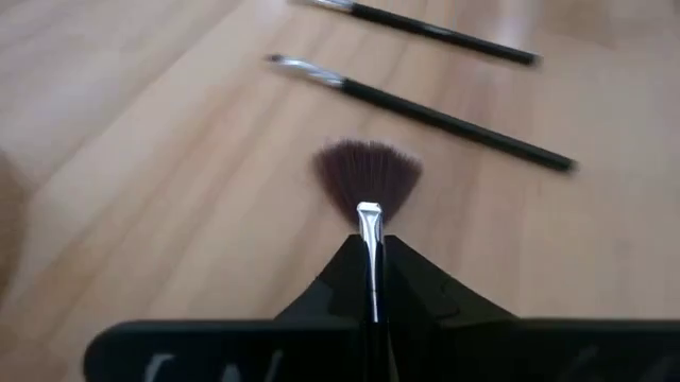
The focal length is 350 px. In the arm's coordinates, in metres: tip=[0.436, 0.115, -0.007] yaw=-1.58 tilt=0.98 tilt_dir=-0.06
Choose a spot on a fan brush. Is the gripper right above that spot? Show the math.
Fan brush: at (367, 180)
Spot straight below the gripper: (374, 253)
Error right in the picture ≈ -0.001 m
Error up in the picture ≈ 0.027 m
Picture right, in the arm's axes = (cos(yaw), sin(yaw)) = (cos(-1.58), sin(-1.58)) = (-0.009, -1.000)
Picture up, in the arm's axes = (-sin(yaw), cos(yaw)) = (1.000, -0.009)
Move = error right * picture right + error up * picture up = -0.001 * (-0.009, -1.000) + 0.027 * (1.000, -0.009) = (0.027, 0.001) m
Goal = tip + move = (0.436, 0.115) + (0.027, 0.001) = (0.463, 0.116) m
Distance to move = sqrt(0.027^2 + 0.001^2) = 0.027 m
Lined up (within 0.02 m)? 0.027 >= 0.02, so no
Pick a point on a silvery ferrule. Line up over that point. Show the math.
Silvery ferrule: at (369, 225)
Spot straight below the gripper: (374, 253)
Error right in the picture ≈ -0.002 m
Error up in the picture ≈ 0.008 m
Picture right, in the arm's axes = (cos(yaw), sin(yaw)) = (cos(-1.58), sin(-1.58)) = (-0.009, -1.000)
Picture up, in the arm's axes = (-sin(yaw), cos(yaw)) = (1.000, -0.009)
Move = error right * picture right + error up * picture up = -0.002 * (-0.009, -1.000) + 0.008 * (1.000, -0.009) = (0.008, 0.002) m
Goal = tip + move = (0.436, 0.115) + (0.008, 0.002) = (0.444, 0.117) m
Distance to move = sqrt(0.008^2 + 0.002^2) = 0.008 m
Lined up before the move (within 0.02 m)? 0.008 < 0.02, so yes
